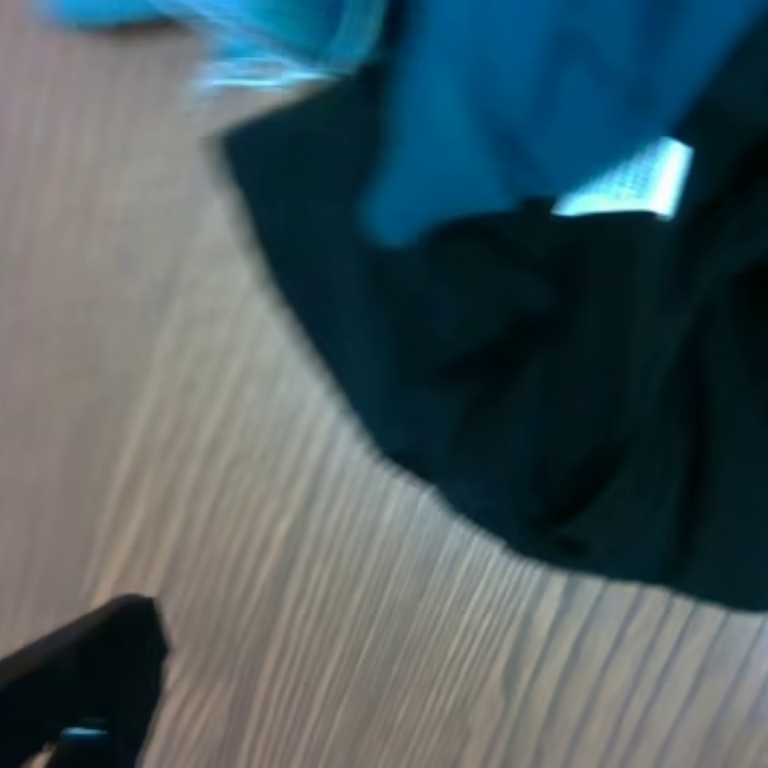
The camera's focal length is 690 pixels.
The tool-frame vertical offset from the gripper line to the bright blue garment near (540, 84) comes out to 0.07m up.
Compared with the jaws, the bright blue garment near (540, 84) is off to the right.
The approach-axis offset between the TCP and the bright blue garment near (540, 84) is 0.12m.
